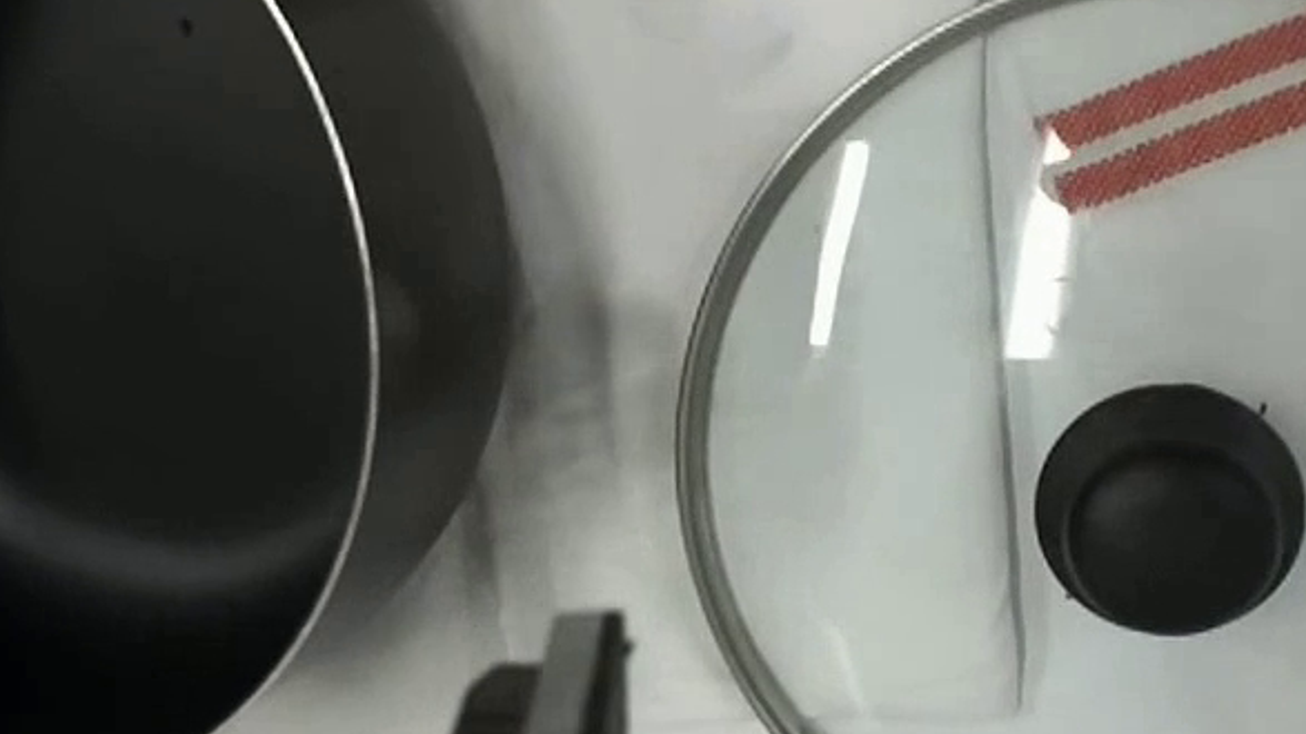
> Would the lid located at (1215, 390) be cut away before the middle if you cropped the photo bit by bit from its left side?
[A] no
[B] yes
A
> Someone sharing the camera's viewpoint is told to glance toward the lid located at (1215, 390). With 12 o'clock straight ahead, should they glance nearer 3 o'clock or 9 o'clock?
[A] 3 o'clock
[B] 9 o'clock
A
